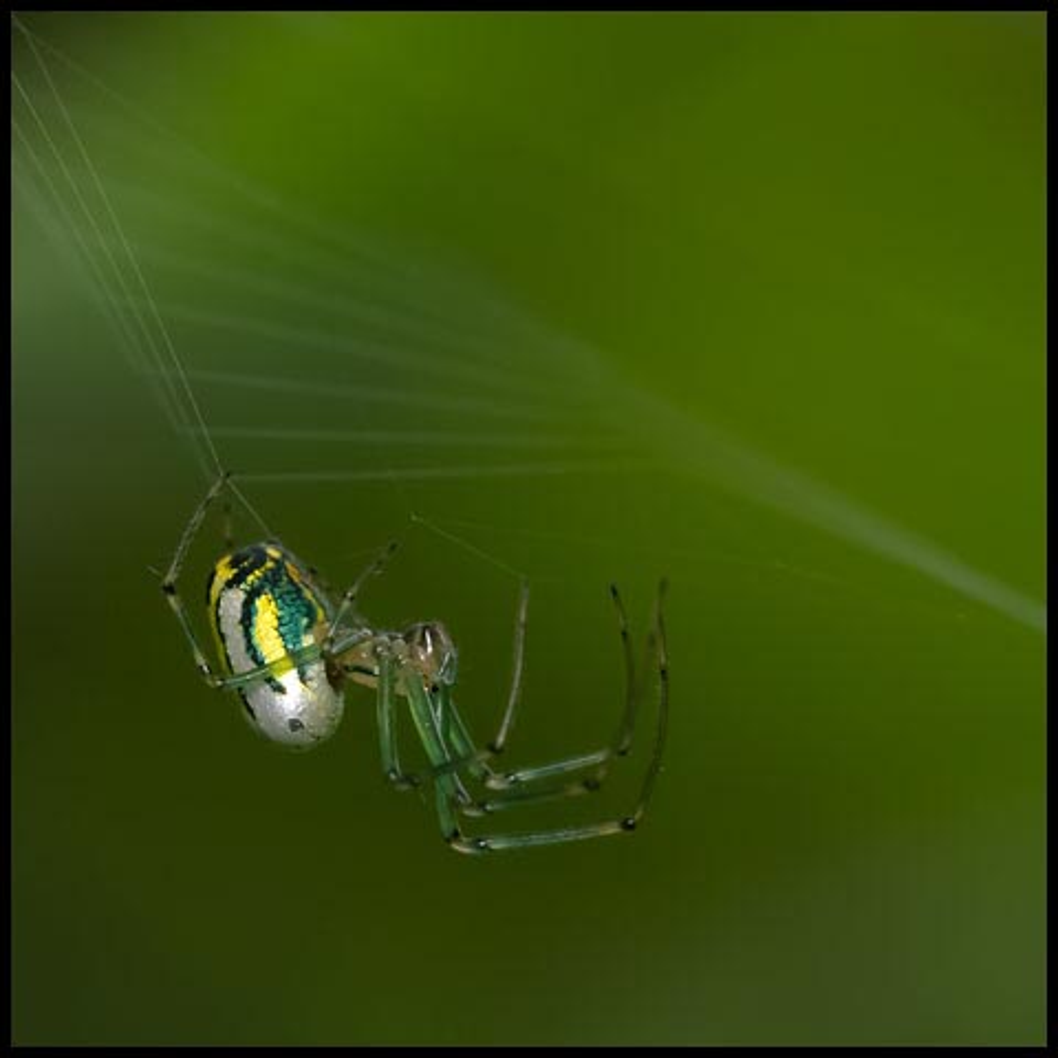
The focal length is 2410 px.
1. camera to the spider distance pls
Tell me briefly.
The spider appears at a camera distance of 2.8 inches.
